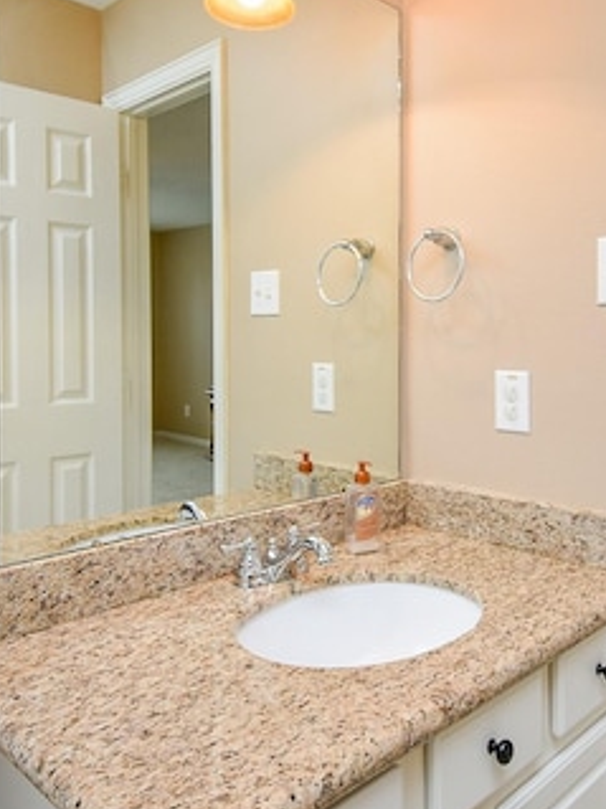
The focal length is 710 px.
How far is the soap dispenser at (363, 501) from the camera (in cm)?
139.6
